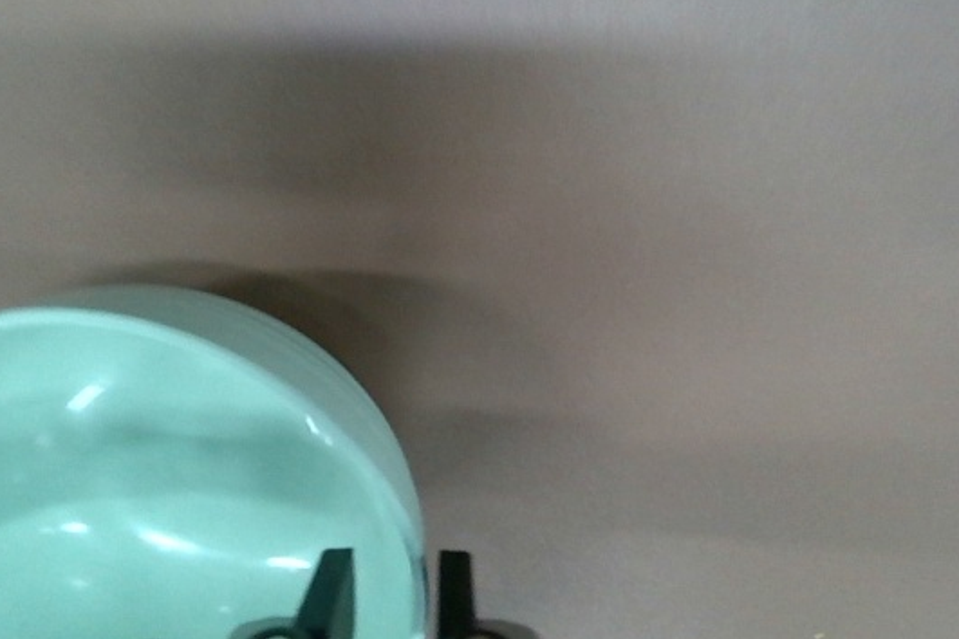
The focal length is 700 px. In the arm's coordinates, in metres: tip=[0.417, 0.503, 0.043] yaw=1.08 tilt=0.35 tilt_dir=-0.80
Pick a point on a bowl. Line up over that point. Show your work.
Bowl: at (116, 482)
Going straight down, the gripper lands at: (404, 570)
Error right in the image ≈ -0.090 m
Error up in the image ≈ -0.002 m
Image right, in the arm's axes = (cos(yaw), sin(yaw)) = (cos(1.08), sin(1.08)) = (0.471, 0.882)
Image up, in the arm's axes = (-sin(yaw), cos(yaw)) = (-0.882, 0.471)
Move = error right * image right + error up * image up = -0.090 * (0.471, 0.882) + (-0.002) * (-0.882, 0.471) = (-0.041, -0.080) m
New position = tip + move = (0.417, 0.503) + (-0.041, -0.080) = (0.376, 0.423) m
Distance to move = sqrt((-0.041)^2 + (-0.080)^2) = 0.090 m
Lined up before moving (within 0.02 m)? 0.090 >= 0.02, so no
